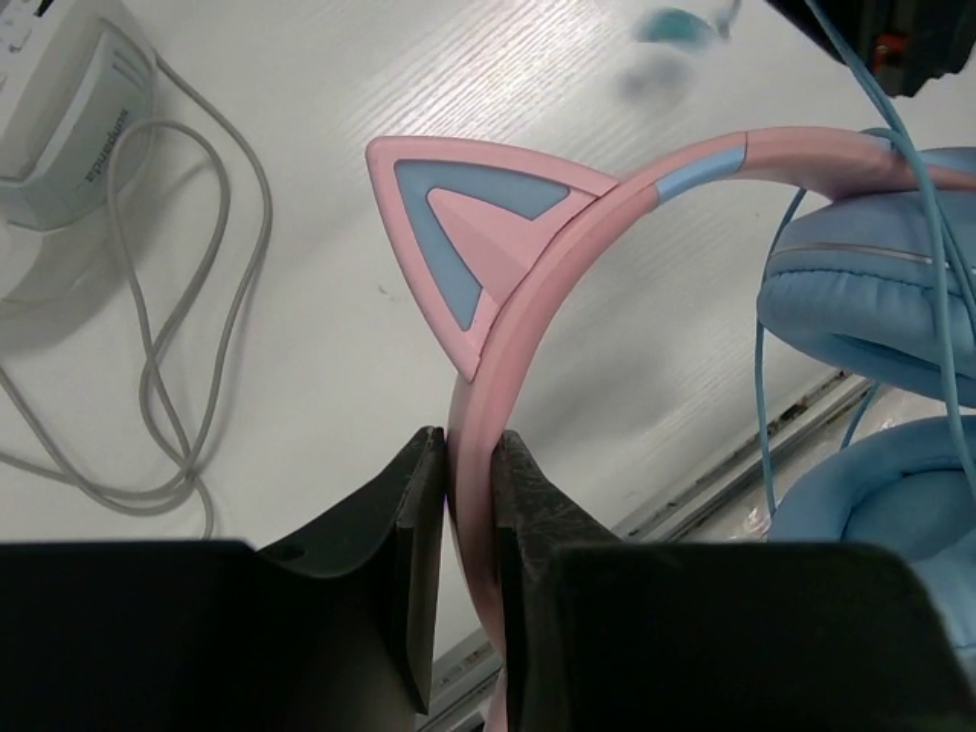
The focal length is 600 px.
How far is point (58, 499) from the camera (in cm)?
33.5
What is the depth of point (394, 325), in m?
0.333
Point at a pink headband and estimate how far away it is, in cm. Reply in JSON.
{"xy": [526, 263], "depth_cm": 12.6}
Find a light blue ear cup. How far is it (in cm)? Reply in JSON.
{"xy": [895, 494], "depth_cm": 18.1}
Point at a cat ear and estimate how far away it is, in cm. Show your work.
Location: (473, 212)
Endpoints: (367, 150), (529, 270)
Apparent size = √((529 - 367)² + (270 - 150)²) = 202 px
Physical size ≈ 4.1 cm
Distance = focal length × physical size / apparent size = 600 × 4.1 / 202 = 12.2 cm
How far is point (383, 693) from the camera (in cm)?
6.9
